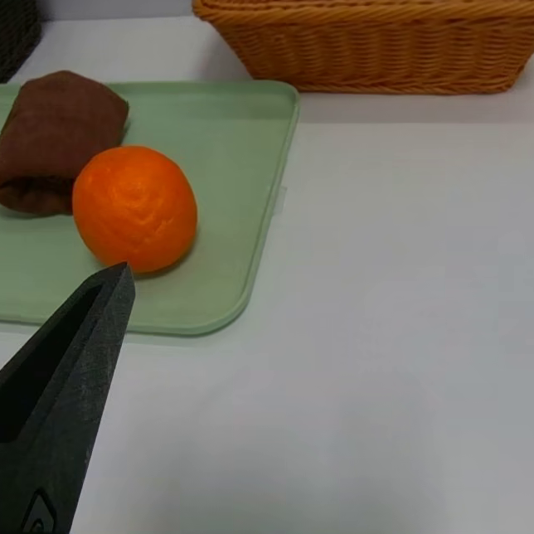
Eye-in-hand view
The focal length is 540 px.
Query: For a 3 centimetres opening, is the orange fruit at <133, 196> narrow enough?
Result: no
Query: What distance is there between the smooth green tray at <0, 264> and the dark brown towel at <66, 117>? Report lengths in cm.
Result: 11.4 centimetres
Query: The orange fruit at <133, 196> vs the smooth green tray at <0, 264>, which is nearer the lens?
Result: the orange fruit
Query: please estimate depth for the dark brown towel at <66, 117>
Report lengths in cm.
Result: 38.3 centimetres
